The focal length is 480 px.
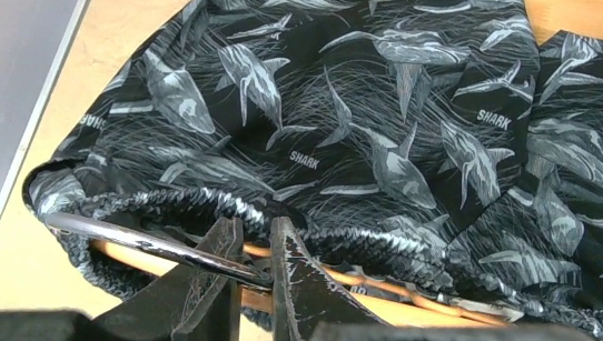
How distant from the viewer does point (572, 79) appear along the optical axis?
351 millimetres

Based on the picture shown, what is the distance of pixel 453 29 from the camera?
0.395 m

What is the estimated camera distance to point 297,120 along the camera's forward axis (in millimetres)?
395

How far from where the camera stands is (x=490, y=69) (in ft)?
1.199

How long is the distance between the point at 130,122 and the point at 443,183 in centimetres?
24.9

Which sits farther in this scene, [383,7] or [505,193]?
[383,7]

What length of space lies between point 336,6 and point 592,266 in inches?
11.51

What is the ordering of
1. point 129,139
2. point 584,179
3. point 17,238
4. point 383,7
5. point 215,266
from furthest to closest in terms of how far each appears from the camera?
point 17,238, point 383,7, point 584,179, point 129,139, point 215,266

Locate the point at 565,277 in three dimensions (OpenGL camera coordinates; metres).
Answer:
(0.203, -0.082, -0.377)

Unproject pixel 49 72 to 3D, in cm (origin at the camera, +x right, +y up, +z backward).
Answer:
(-27.3, 10.6, -50.1)

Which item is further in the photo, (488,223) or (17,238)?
(17,238)

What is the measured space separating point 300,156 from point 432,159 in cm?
10.7

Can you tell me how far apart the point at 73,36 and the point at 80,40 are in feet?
0.091

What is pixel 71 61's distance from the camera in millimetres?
481

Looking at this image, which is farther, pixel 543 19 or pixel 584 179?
pixel 543 19

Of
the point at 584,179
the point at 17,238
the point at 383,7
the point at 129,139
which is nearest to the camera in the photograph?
the point at 129,139

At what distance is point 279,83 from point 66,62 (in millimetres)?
249

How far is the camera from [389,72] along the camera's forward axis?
1.285 ft

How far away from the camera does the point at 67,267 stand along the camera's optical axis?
0.447 m

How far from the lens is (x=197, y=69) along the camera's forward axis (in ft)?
1.232

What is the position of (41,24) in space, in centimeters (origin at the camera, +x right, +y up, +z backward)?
(-27.9, 15.6, -49.2)

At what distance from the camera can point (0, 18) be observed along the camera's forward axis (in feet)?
1.456

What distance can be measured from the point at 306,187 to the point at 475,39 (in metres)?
0.181
